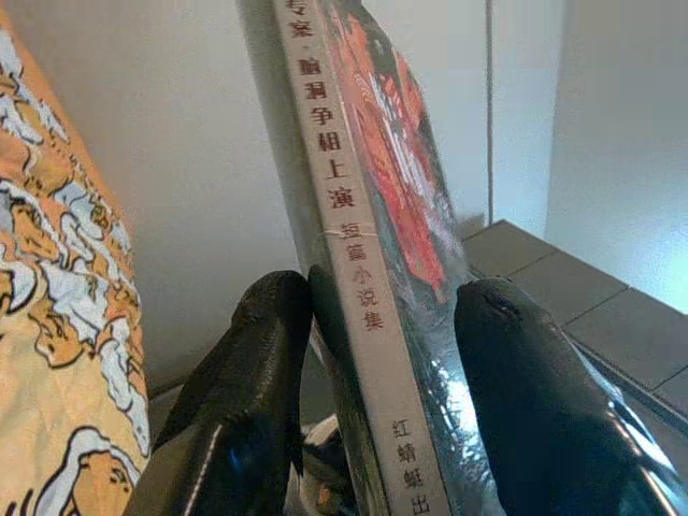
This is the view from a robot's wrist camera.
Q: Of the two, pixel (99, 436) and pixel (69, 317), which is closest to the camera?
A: Pixel (99, 436).
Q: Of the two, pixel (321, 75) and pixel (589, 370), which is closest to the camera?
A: Pixel (589, 370).
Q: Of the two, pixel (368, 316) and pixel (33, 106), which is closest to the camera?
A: Pixel (368, 316).
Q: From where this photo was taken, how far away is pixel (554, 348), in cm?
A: 7.0cm.
